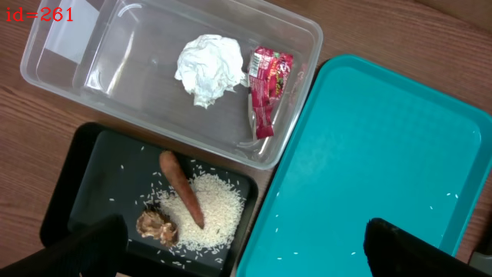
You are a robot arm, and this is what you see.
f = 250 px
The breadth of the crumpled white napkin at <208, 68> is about 0.092m.
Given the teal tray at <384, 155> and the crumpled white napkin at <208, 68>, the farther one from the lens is the teal tray.
